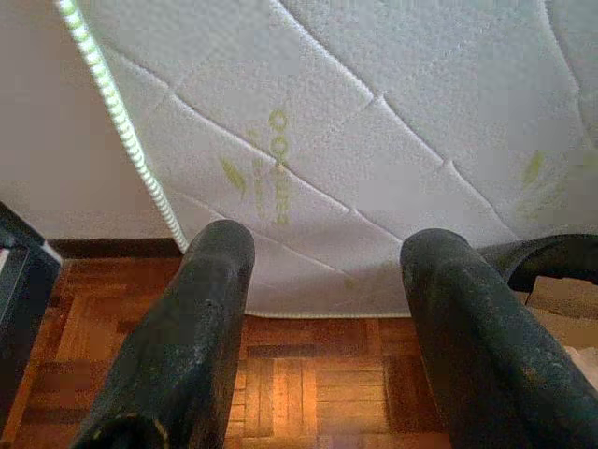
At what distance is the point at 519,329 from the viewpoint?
61mm

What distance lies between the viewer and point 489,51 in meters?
0.243

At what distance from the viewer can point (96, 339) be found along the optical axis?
0.702 meters

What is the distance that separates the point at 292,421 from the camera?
0.637 meters

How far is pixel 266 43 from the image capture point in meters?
0.235

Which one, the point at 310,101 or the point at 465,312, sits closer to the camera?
the point at 465,312

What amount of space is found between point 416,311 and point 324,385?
625 mm

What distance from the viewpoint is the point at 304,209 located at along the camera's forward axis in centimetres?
39.4

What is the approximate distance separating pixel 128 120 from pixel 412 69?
0.699 ft

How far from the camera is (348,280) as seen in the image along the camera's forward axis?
1.839 ft

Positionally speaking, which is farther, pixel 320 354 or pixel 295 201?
pixel 320 354

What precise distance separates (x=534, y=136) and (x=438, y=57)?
0.412ft

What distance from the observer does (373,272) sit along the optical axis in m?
0.535

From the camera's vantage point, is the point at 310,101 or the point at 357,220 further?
the point at 357,220

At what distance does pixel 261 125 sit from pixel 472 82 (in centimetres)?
15.8

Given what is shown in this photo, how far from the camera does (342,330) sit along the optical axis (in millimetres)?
712

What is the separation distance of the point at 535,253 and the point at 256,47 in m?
0.420

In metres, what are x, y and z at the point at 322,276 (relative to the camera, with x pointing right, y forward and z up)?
(0.024, 0.543, -0.075)

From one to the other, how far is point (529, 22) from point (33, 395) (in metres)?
0.870

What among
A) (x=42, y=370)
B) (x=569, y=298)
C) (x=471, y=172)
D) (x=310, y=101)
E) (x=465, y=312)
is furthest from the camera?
(x=42, y=370)

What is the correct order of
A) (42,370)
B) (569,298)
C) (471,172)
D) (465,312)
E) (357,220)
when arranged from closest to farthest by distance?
(465,312), (471,172), (357,220), (569,298), (42,370)

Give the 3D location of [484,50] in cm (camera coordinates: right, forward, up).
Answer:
(11.6, 24.3, 11.3)

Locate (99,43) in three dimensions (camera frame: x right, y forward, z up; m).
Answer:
(-0.131, 0.232, 0.114)
